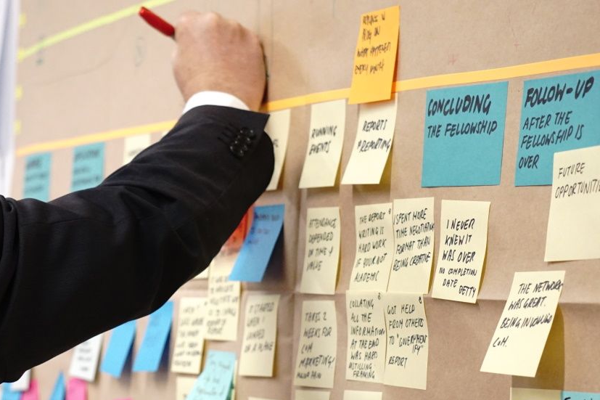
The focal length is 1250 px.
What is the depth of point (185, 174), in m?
0.97
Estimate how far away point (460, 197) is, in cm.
96.7
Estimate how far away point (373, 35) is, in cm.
102.6
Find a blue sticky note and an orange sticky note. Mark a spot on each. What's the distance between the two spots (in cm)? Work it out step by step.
Blue sticky note: at (464, 135), depth ≈ 96.6 cm
Orange sticky note: at (375, 56), depth ≈ 102.3 cm
Difference in the image plane ≈ 9.2 cm
Depth difference = 102.3 - 96.6 = 5.7 cm
Total distance = sqrt(difference in the image plane^2 + depth difference^2) = sqrt(9.2^2 + 5.7^2) = 10.8 cm
